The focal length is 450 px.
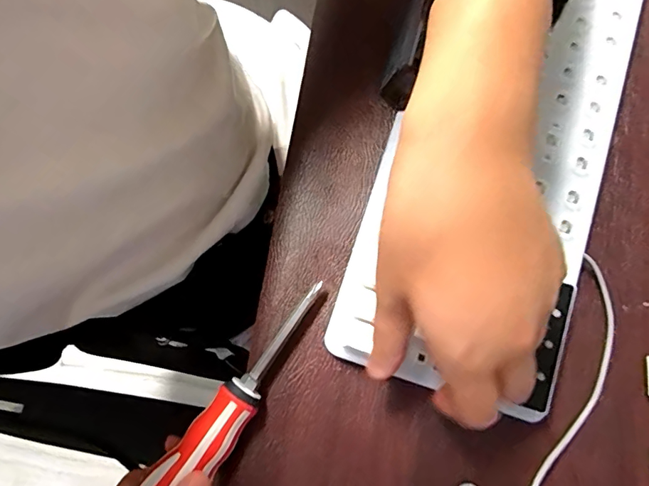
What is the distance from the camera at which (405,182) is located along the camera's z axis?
0.174 meters

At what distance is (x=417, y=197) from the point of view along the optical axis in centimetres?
17.2

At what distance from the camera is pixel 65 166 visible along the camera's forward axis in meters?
0.209

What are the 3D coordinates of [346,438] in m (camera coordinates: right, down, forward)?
(0.013, 0.115, 0.264)

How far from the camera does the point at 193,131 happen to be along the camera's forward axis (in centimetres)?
30.3

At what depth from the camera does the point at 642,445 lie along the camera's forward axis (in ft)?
0.843

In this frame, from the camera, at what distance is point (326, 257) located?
0.289m

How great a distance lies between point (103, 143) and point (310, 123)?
13.6 cm

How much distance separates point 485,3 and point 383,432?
0.224m

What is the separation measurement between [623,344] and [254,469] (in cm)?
22.9

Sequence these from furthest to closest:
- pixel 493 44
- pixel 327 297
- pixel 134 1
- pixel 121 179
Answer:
pixel 327 297
pixel 121 179
pixel 134 1
pixel 493 44

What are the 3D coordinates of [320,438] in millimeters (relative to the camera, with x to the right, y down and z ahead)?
(-2, 114, 263)

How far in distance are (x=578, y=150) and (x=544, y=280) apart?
13.3 centimetres

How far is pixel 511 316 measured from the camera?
0.178 m

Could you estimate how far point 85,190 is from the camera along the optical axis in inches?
9.00

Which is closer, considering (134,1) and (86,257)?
(134,1)

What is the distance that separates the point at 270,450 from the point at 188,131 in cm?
20.5

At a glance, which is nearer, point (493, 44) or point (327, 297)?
point (493, 44)

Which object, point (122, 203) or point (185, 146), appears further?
point (185, 146)

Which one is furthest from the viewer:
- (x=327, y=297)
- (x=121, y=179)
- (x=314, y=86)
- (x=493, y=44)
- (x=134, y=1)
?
(x=314, y=86)

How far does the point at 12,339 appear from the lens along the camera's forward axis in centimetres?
29.1

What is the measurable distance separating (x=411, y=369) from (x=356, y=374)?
33 millimetres

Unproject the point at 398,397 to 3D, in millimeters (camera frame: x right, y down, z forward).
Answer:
(44, 91, 265)
